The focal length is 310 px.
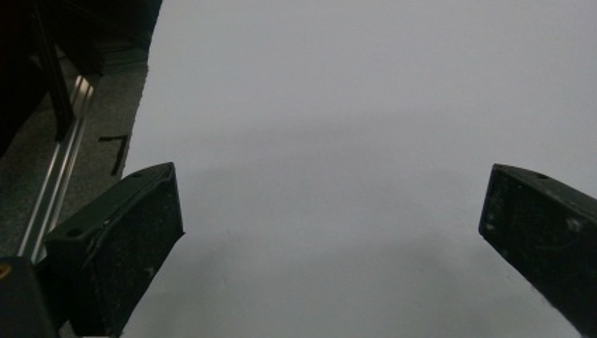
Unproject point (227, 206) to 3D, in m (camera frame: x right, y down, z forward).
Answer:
(-0.032, 0.017, 0.138)

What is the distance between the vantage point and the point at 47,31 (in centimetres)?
81.2

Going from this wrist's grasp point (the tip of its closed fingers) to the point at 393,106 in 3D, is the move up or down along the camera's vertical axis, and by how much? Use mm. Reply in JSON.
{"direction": "up", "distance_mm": 36}

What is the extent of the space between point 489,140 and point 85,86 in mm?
1186

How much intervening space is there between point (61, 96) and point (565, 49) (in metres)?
1.089

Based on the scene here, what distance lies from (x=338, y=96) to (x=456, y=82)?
0.218 feet

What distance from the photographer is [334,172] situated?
144 millimetres

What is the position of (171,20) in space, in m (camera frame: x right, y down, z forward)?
(-0.091, -0.106, 0.215)

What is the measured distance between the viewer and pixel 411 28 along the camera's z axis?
0.197m

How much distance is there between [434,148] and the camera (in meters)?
0.147

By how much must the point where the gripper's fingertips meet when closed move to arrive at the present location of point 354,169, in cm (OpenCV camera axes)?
(1.6, -0.2, 3.3)

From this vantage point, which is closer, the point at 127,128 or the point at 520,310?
the point at 520,310

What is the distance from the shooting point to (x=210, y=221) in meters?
0.135

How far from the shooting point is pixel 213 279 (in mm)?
122

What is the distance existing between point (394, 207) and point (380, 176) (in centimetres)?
1.6

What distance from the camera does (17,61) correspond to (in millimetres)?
816

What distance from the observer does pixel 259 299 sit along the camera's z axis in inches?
4.59

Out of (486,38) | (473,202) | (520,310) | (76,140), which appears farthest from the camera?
(76,140)

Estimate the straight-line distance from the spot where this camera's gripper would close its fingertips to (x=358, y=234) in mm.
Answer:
33

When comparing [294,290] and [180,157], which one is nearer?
[294,290]

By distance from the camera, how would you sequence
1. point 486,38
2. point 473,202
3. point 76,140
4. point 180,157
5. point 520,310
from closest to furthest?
point 520,310 → point 473,202 → point 180,157 → point 486,38 → point 76,140

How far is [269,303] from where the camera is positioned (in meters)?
0.115

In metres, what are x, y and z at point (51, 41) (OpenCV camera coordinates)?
(-0.674, -0.348, 0.826)

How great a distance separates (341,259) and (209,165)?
0.254 feet

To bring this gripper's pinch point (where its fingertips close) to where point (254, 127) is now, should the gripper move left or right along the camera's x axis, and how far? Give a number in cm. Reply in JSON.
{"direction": "left", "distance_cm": 3.3}

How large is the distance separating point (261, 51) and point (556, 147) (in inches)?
6.59

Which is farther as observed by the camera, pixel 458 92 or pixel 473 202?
pixel 458 92
